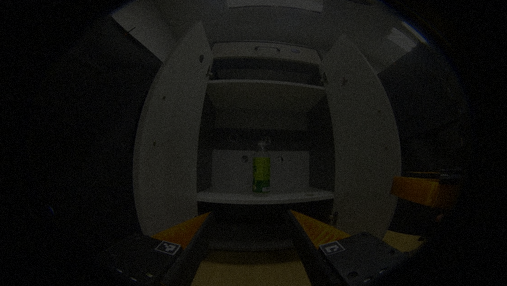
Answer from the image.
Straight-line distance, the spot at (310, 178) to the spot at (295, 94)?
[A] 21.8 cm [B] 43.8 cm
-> B
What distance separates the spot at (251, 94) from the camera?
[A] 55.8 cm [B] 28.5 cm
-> A
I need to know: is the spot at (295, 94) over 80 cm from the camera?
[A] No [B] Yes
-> A
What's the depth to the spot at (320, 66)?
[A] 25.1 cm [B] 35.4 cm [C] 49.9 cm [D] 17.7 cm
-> C
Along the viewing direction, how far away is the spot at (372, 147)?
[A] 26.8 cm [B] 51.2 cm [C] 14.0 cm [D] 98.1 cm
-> A
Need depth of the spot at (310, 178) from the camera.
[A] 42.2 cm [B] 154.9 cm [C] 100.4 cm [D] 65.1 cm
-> D
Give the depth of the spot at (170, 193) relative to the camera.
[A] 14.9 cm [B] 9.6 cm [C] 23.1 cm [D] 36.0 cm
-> C
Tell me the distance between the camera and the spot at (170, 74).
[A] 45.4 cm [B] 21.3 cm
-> B
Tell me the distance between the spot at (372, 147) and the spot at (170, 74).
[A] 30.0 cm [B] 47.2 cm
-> B
